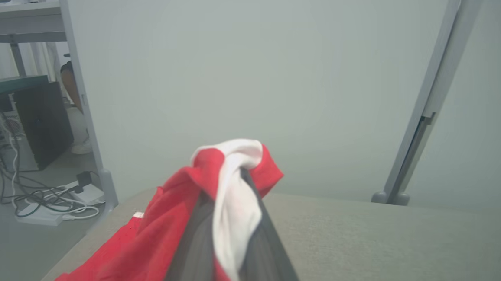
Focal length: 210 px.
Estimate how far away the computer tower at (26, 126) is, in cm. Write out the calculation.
Actual size: about 46.1 cm
Opposite edges: (17, 90), (38, 170)
Size in pixels = sqrt((38 - 17)^2 + (170 - 90)^2) = 83 px
Depth = focal length * actual size / size in pixels = 210 * 46.1 / 83 = 116.6 cm
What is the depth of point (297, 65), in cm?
56.1
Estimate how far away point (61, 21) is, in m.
0.63
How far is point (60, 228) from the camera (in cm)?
86.4
